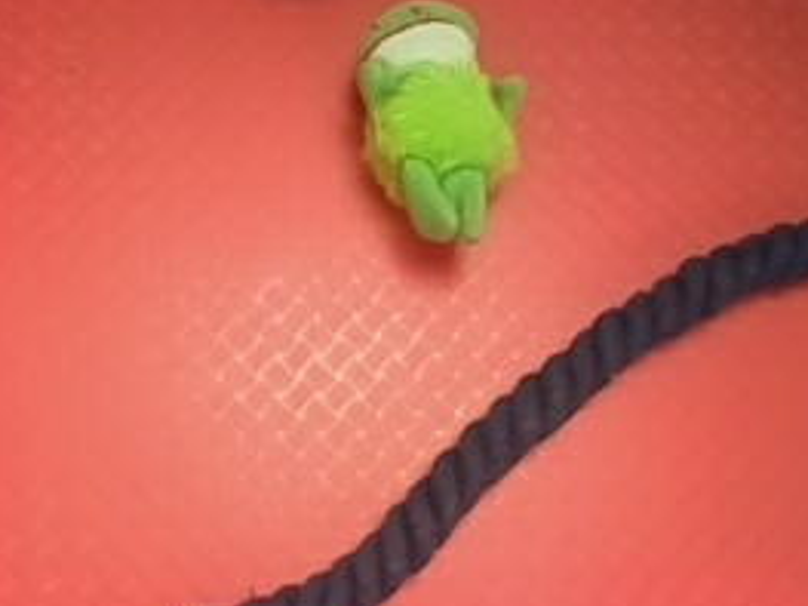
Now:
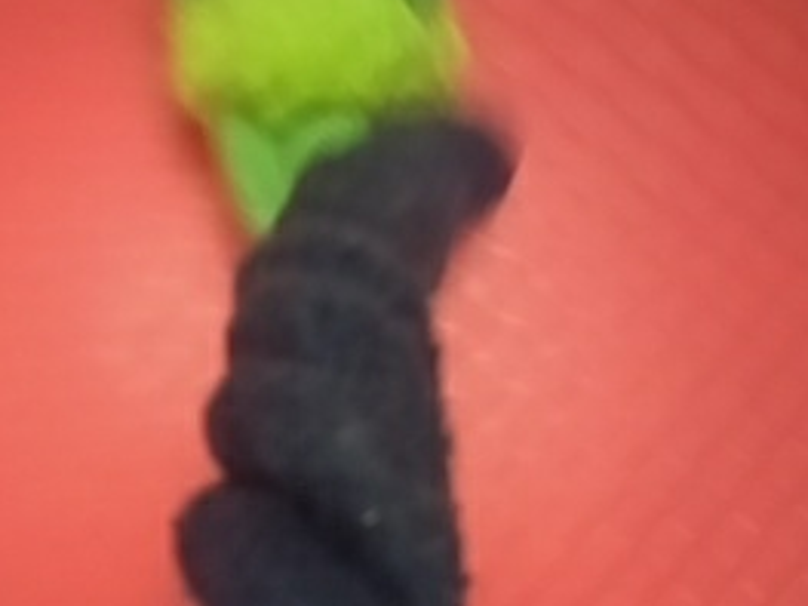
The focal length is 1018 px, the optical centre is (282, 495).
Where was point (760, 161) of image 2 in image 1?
[672, 232]
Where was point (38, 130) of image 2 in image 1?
[248, 181]
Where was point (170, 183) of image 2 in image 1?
[323, 217]
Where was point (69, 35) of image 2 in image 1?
[270, 128]
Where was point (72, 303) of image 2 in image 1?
[259, 280]
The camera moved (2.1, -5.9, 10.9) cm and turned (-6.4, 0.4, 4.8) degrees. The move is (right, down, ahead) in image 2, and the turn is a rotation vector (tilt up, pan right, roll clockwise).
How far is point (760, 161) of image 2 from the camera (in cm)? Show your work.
In image 1: (672, 232)
Lens distortion: too large to triangulate
Estimated depth ≈ 16.9 cm
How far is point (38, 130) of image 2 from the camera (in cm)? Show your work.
In image 1: (248, 181)
Lens distortion: small
Without the rotation = (248, 181) rotated by (6.4, -0.4, -4.8) degrees = (207, 56)
Disparity in x = 207 - 38 = 169 px
Pixels from centre = 207 - 282 = -75 px
Depth = (focal length × move right - pixels from centre × move ahead) / disparity = (1018 × 2.1 - (-75) × 10.9) / 169 = (2137.8 - (-817.5)) / 169 = 2955.3 / 169 = 17.5 cm
